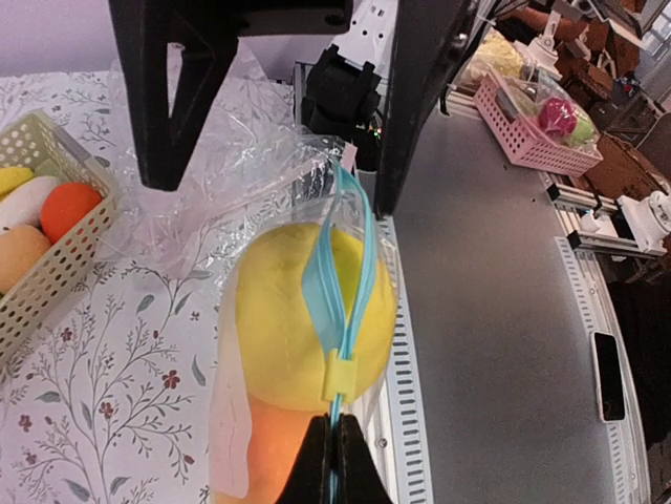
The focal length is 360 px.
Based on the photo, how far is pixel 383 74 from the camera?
37.7cm

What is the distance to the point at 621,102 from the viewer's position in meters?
2.87

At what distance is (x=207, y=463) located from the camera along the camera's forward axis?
0.27 meters

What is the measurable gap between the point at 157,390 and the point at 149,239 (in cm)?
14.5

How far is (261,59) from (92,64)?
34.0 centimetres

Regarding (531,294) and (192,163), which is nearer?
(192,163)

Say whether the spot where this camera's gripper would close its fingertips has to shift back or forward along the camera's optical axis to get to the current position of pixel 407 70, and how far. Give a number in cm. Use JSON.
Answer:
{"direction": "back", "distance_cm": 2.1}

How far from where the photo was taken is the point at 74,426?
0.25 m

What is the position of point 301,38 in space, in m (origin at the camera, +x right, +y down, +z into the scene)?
(-0.055, -0.372, 0.564)

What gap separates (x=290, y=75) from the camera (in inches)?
24.68

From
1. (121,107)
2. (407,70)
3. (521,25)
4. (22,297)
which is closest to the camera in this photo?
(407,70)

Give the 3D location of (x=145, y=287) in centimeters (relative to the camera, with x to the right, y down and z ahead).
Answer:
(-19.6, 4.2, 33.9)

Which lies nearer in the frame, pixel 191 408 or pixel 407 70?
pixel 407 70

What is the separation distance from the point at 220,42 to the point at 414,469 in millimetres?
387

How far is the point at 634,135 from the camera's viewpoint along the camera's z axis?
284.0 cm

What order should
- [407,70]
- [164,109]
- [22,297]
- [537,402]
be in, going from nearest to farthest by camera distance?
[407,70] < [164,109] < [22,297] < [537,402]

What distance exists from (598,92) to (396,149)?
3592 millimetres

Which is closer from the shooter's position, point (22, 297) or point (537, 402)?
point (22, 297)

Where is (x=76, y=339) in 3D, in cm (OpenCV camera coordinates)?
(-25.9, 9.3, 28.9)

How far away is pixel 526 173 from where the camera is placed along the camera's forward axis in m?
0.63

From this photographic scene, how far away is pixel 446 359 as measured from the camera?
1.270ft

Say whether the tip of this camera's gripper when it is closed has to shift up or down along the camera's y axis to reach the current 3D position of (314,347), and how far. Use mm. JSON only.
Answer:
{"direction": "up", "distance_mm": 18}

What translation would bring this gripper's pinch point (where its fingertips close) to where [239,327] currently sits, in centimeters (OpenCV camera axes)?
(-3.5, -2.2, 3.6)

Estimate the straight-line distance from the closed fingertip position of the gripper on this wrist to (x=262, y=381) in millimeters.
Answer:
42

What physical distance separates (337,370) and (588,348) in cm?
56.2

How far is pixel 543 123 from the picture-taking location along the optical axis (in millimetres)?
528

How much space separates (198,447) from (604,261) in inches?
30.09
